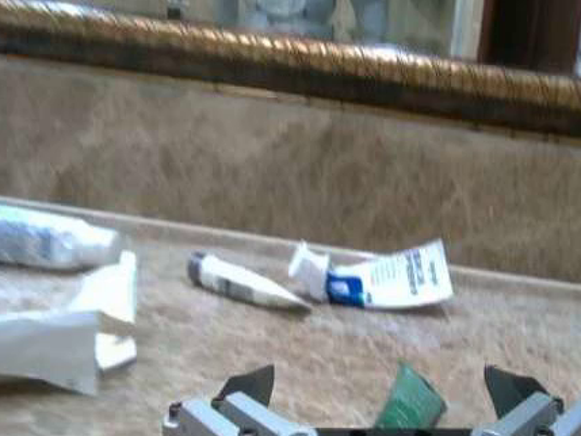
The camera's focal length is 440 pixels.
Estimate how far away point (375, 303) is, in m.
0.411
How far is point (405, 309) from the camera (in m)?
0.419
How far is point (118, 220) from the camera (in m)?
0.525
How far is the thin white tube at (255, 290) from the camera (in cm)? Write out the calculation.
Physical size ≈ 11.3 cm
Edge pixels: (187, 263), (305, 311)
Size in pixels = √((305 − 187)² + (311 − 263)²) = 127 px
Depth = focal length × physical size ÷ size in pixels = 440 × 11.3 ÷ 127 = 39.1 cm
